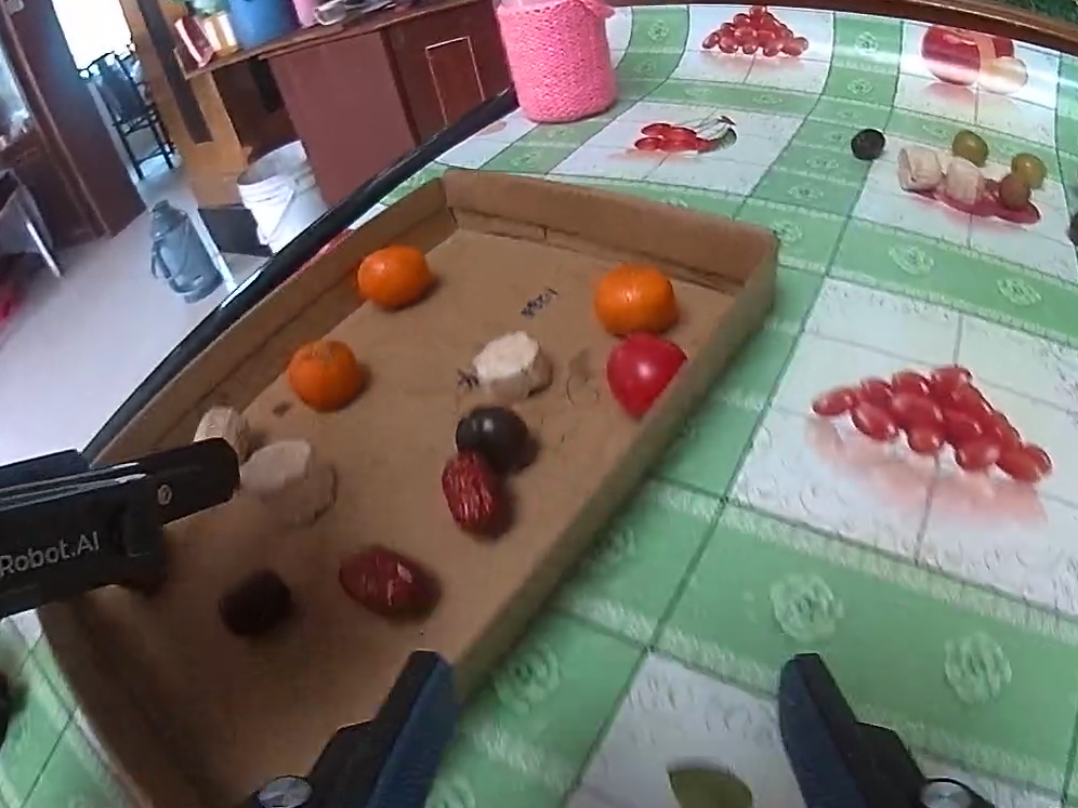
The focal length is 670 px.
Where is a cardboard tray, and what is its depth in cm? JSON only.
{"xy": [195, 714], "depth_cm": 19.1}
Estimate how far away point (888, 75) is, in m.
0.431
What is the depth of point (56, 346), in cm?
201.0
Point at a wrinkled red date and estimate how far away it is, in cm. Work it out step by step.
Location: (478, 499)
Opposite edges: (462, 452), (488, 536)
Size in the image = sqrt((488 - 462)^2 + (536 - 452)^2) = 88 px
True size ≈ 3.0 cm
Distance from the camera = focal length * true size / size in the image = 670 * 3.0 / 88 = 22.8 cm
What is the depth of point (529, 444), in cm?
24.5
